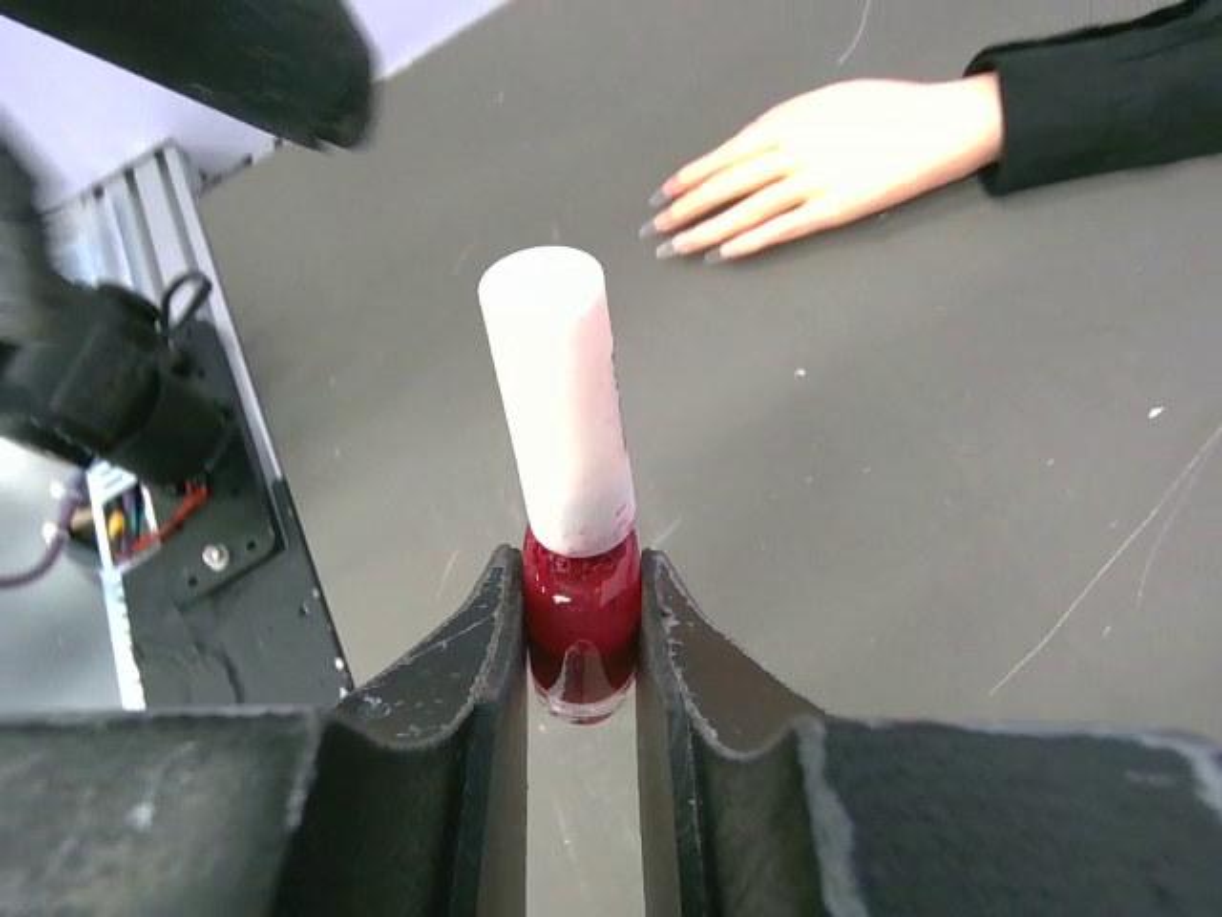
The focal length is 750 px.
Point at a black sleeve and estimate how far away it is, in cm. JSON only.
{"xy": [1100, 100], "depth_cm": 36.0}
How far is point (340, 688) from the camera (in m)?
0.39
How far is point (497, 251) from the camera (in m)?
0.48
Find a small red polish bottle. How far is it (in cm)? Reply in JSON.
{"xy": [541, 295], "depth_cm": 8.2}
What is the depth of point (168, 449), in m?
0.43
